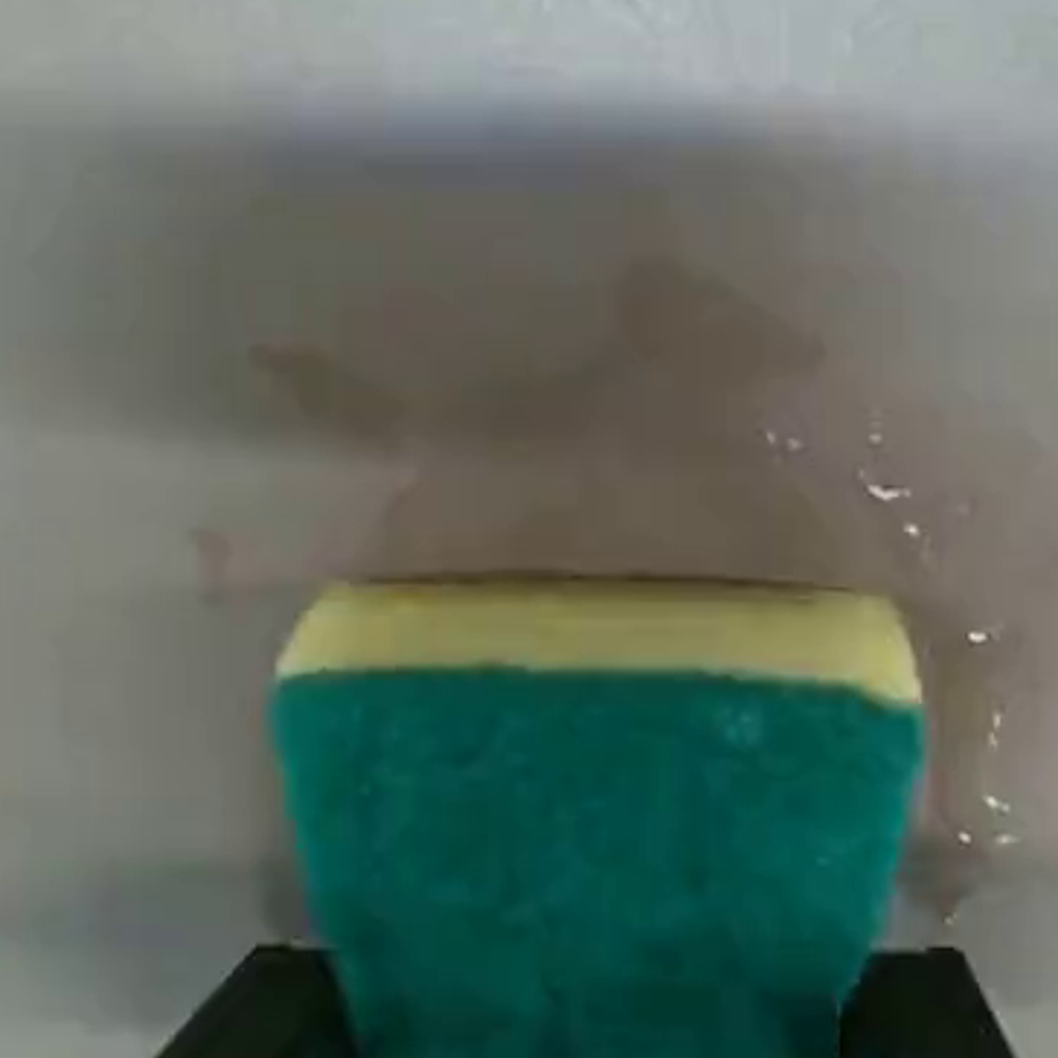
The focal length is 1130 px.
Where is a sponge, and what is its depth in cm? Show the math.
Position in the image: (600, 812)
Opposite edges: (329, 944), (873, 944)
Size in the image = 873 − 329 = 544 px
True size ≈ 6.0 cm
Depth = focal length × true size / size in the image = 1130 × 6.0 / 544 = 12.5 cm
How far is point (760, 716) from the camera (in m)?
0.12
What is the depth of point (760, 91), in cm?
11.8
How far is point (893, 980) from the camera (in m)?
0.13
